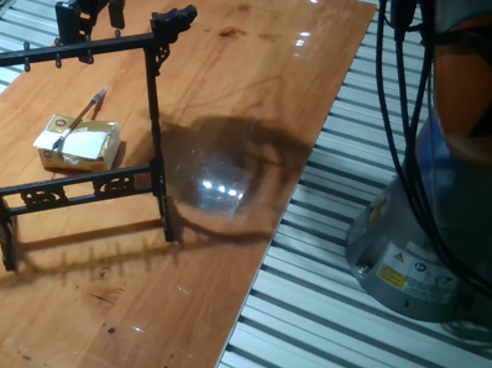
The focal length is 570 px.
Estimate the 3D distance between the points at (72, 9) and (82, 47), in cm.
6.8
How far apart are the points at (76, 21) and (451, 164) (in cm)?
47.4
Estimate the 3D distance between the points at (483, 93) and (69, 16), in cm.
48.4
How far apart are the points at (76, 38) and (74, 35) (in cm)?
0.6
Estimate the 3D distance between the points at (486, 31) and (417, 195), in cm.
25.6
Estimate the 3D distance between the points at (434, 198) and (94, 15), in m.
0.48
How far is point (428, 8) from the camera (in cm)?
51.2
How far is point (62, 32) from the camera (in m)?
0.75
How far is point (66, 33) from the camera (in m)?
0.76
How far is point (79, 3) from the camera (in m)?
0.74
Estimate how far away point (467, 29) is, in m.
0.48
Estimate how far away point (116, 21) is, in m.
0.85
